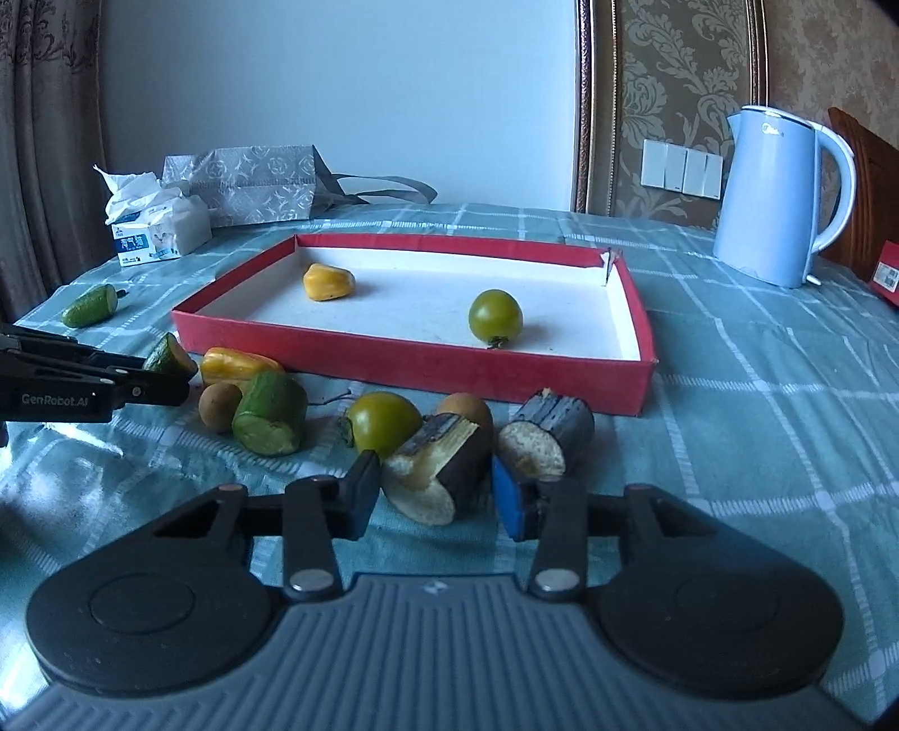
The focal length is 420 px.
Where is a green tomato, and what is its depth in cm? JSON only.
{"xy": [494, 315], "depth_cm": 25.8}
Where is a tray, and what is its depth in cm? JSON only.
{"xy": [585, 343], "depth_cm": 27.4}
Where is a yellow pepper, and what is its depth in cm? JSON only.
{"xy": [223, 364], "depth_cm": 21.6}
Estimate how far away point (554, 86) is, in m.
0.631
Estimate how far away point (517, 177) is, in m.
0.739
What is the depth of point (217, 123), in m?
0.777
